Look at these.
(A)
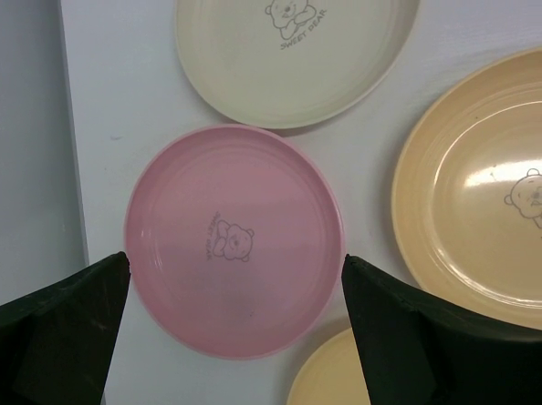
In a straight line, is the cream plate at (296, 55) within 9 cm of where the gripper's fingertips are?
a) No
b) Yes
a) No
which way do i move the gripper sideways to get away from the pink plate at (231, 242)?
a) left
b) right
b) right
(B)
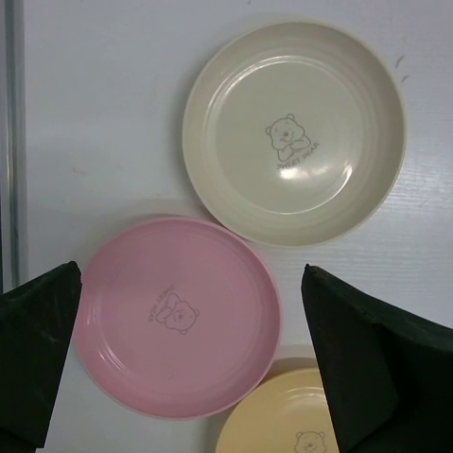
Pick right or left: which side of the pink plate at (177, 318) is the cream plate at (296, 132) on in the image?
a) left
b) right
b) right
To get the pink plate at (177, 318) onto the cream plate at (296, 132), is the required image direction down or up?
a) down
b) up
b) up
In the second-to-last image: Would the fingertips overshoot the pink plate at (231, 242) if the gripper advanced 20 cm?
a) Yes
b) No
a) Yes
